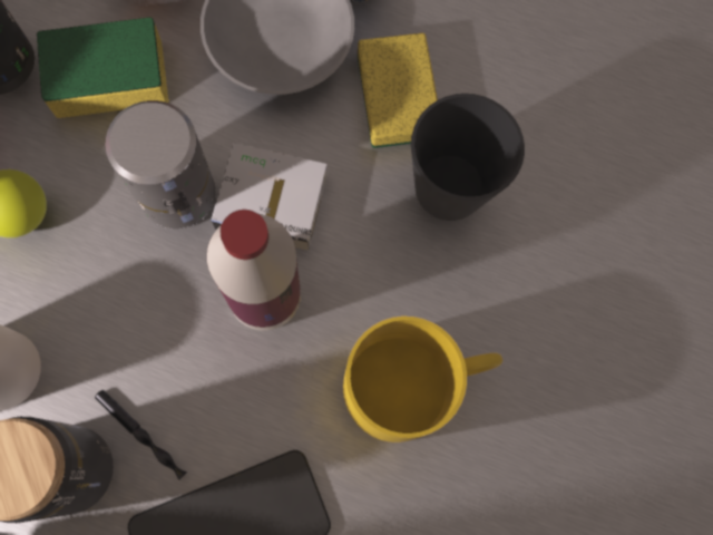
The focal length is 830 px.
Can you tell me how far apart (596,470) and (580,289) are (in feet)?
0.500

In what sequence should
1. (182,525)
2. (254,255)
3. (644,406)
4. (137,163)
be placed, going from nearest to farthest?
1. (254,255)
2. (137,163)
3. (182,525)
4. (644,406)

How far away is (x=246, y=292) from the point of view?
22.17 inches

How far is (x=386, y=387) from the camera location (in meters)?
0.685

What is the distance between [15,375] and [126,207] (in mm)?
171

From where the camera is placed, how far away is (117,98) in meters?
0.715

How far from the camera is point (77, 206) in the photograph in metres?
0.716

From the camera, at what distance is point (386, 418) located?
67.8 centimetres

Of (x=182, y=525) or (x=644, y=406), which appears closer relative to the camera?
(x=182, y=525)

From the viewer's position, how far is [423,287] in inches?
27.97

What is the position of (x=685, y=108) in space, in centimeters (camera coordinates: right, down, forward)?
(30.2, -14.6, 76.0)

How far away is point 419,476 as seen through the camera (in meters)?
0.672

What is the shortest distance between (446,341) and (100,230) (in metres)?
0.314

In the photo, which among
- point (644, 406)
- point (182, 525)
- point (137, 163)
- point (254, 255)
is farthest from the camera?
point (644, 406)

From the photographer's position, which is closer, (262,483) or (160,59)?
(262,483)

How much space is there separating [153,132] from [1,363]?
201 mm

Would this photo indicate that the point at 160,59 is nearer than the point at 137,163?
No

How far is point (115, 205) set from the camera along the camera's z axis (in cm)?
71.7

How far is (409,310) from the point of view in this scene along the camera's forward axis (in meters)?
0.705

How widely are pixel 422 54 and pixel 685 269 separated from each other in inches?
11.73

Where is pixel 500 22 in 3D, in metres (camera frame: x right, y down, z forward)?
(0.135, -0.229, 0.774)

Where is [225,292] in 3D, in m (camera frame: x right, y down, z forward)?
(-0.091, 0.017, 0.578)

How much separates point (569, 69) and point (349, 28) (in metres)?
0.208
